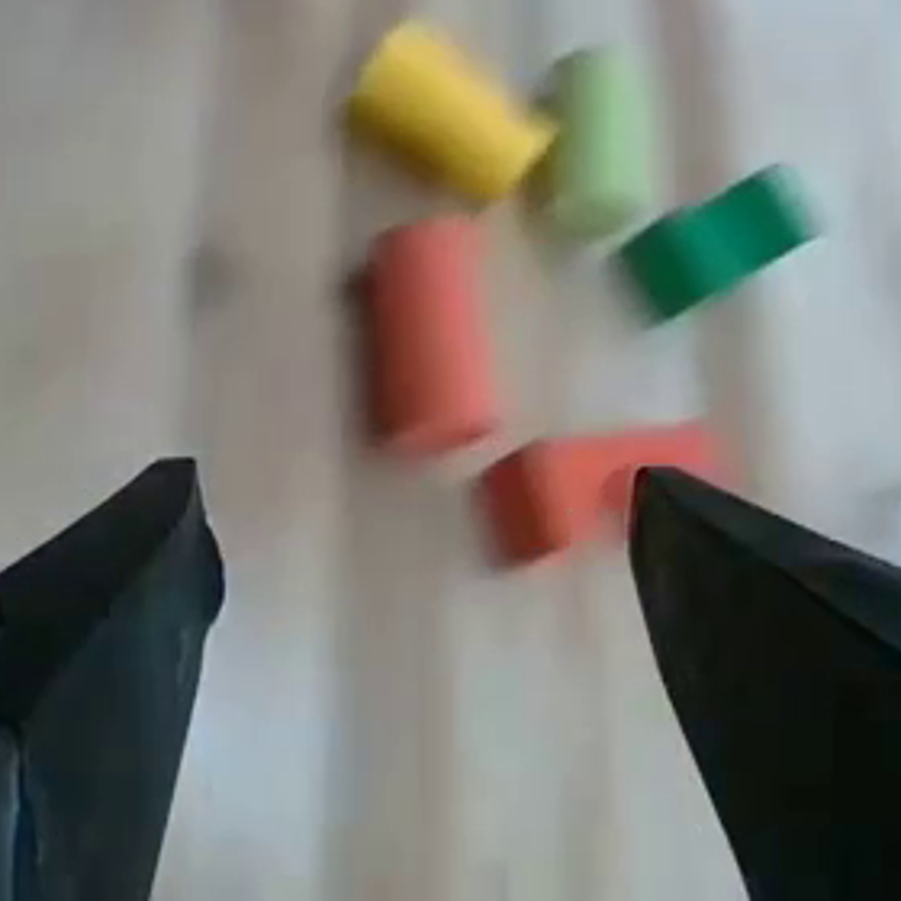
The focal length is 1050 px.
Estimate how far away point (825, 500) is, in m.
0.355
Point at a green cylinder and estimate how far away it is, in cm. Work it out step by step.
Location: (596, 101)
Edge pixels: (596, 49), (596, 236)
Apparent size = 236 − 49 = 187 px
Actual size ≈ 6.6 cm
Depth = focal length × actual size / apparent size = 1050 × 6.6 / 187 = 37.1 cm
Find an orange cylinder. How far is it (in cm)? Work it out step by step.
Location: (432, 358)
Edge pixels: (416, 222), (438, 453)
Apparent size = √((438 − 416)² + (453 − 222)²) = 232 px
Actual size ≈ 6.7 cm
Depth = focal length × actual size / apparent size = 1050 × 6.7 / 232 = 30.3 cm
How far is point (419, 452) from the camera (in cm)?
30.2
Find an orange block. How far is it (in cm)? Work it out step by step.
Location: (561, 481)
Edge pixels: (487, 519), (705, 432)
Apparent size = √((705 − 487)² + (519 − 432)²) = 235 px
Actual size ≈ 6.9 cm
Depth = focal length × actual size / apparent size = 1050 × 6.9 / 235 = 30.8 cm
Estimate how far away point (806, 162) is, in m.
0.423
